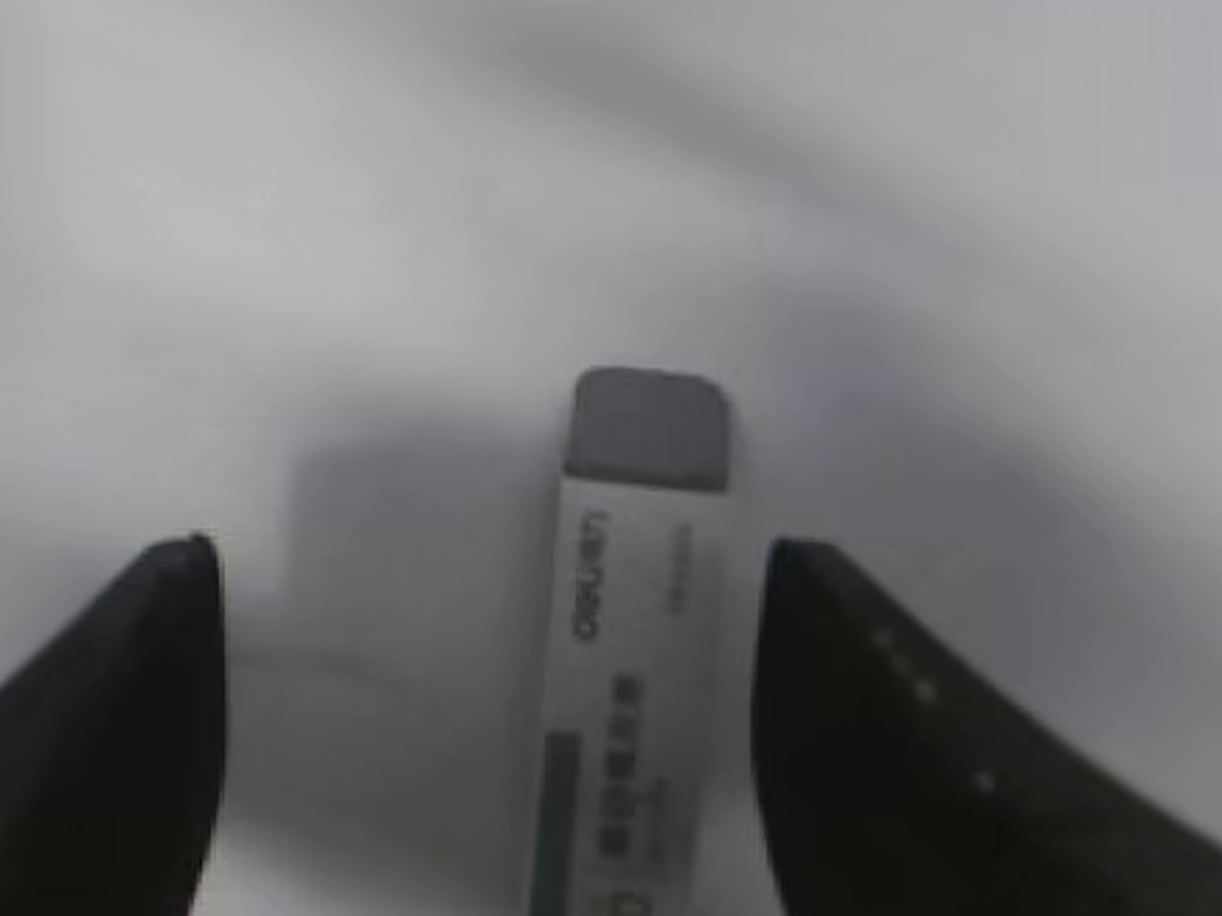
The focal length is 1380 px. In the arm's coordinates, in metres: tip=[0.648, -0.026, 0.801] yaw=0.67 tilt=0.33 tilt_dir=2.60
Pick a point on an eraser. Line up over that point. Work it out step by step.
Eraser: at (639, 687)
Where the gripper would land: (501, 575)
Error right in the image ≈ 0.014 m
Error up in the image ≈ -0.008 m
Image right, in the arm's axes = (cos(yaw), sin(yaw)) = (cos(0.67), sin(0.67)) = (0.784, 0.621)
Image up, in the arm's axes = (-sin(yaw), cos(yaw)) = (-0.621, 0.784)
Move = error right × image right + error up × image up = 0.014 × (0.784, 0.621) + (-0.008) × (-0.621, 0.784) = (0.016, 0.002) m
New position = tip + move = (0.648, -0.026) + (0.016, 0.002) = (0.664, -0.024) m
Distance to move = √(0.016² + 0.002²) = 0.016 m
Lined up to begin with (within 0.02 m)? 0.016 < 0.02, so yes
